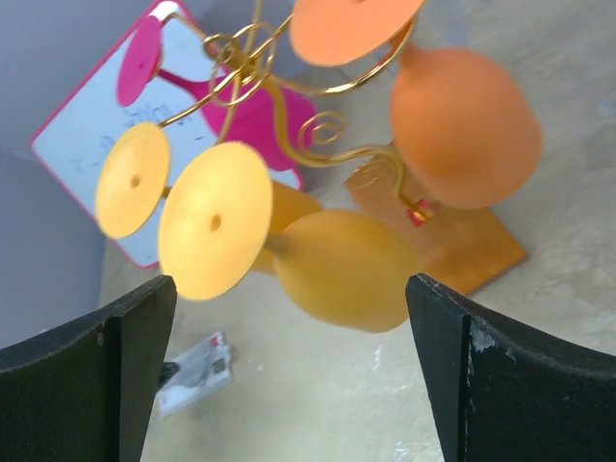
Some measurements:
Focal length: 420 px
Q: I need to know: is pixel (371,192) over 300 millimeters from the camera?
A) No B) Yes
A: B)
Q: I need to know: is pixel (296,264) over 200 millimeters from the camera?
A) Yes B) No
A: A)
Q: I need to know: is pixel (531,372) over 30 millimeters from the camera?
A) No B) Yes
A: B)
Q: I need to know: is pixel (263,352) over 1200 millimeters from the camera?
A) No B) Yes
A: A)
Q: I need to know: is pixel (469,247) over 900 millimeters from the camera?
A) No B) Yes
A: A)
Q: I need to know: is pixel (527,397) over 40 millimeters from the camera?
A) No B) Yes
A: B)
